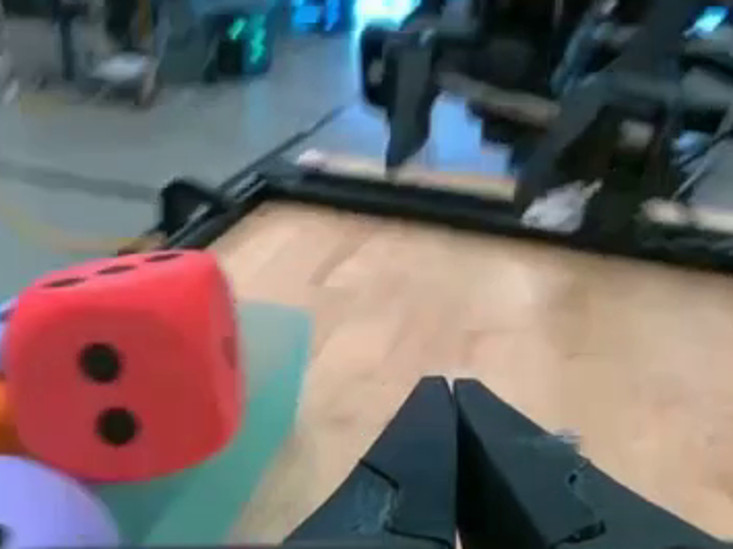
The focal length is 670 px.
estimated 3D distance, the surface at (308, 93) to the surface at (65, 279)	4462 millimeters
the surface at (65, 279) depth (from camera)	274 millimeters
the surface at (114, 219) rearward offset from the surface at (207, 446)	2382 millimeters
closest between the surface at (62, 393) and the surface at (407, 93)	the surface at (62, 393)
